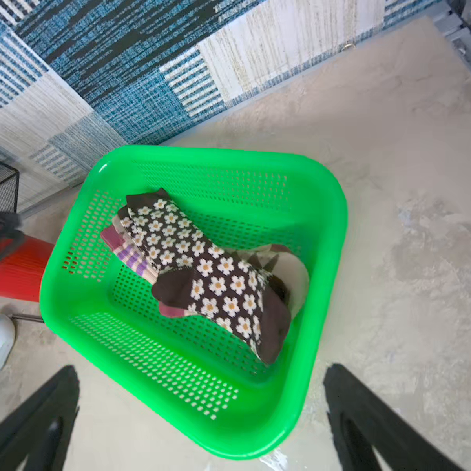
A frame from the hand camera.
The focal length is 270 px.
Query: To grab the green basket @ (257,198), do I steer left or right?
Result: right
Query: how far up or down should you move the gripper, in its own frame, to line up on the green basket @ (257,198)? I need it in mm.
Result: 30 down
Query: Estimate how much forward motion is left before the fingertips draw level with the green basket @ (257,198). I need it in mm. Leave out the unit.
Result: 270
